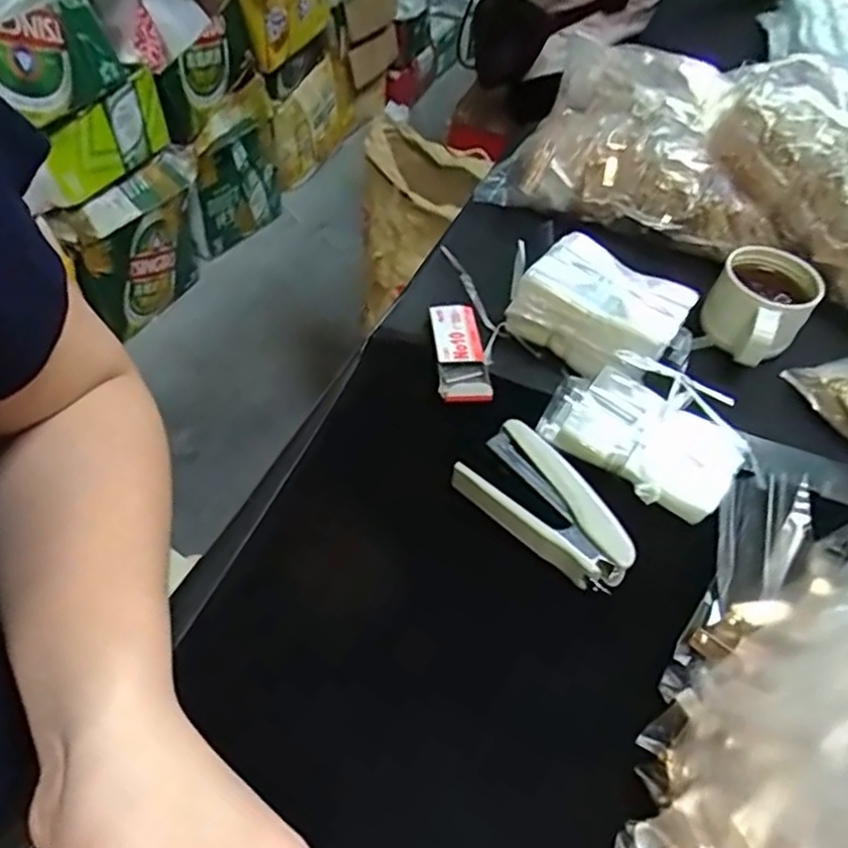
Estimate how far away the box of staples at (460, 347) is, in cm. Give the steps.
Opposite edges: (454, 304), (466, 403)
Physical span ~ 6.4 cm
Span in the image = sqrt((466 - 454)**2 + (403 - 304)**2) = 100 px
Focal length ~ 680 px
Depth = focal length * physical span / span in the image = 680 * 6.4 / 100 = 43.5 cm
